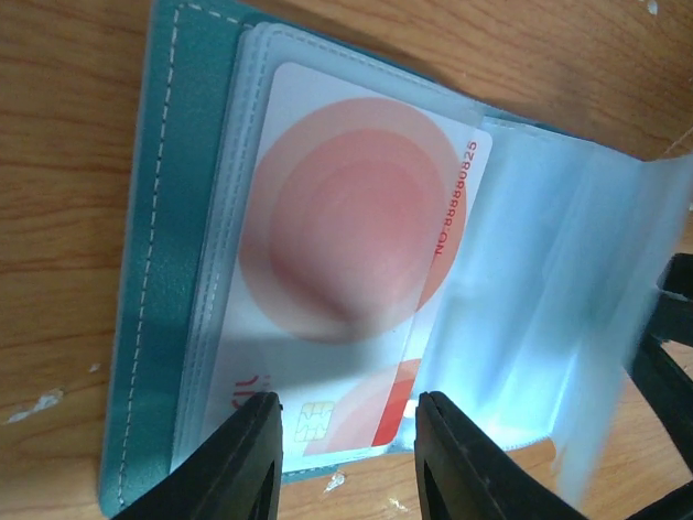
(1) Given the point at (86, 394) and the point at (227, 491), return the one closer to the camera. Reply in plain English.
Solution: The point at (227, 491), it seems.
